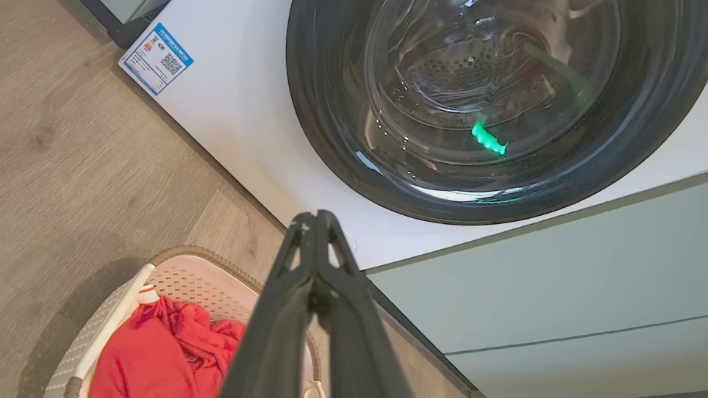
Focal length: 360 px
From where this photo was taken, how far away is the spot at pixel (x=557, y=233)? Round it. Don't use digits. sixty-seven centimetres
Between the spot at pixel (x=484, y=134) and the spot at pixel (x=37, y=217), what's closest to the camera? the spot at pixel (x=37, y=217)
How far into the scene is the spot at pixel (x=165, y=81), counting from the camera? Round it. Don't use digits. fifty-four centimetres
what depth is the spot at pixel (x=126, y=391) at
Round it. Don't use digits. thirty-eight centimetres
What's the z-distance of the spot at pixel (x=141, y=59) from the camera? Round it. Don't use digits. fifty-two centimetres
Measure the spot at pixel (x=37, y=217) to the spot at pixel (x=557, y=233), straight line. Round it. Don't use digits. seventy-nine centimetres
Range to the spot at pixel (x=96, y=254)? Round it. Don't use digits. forty-five centimetres
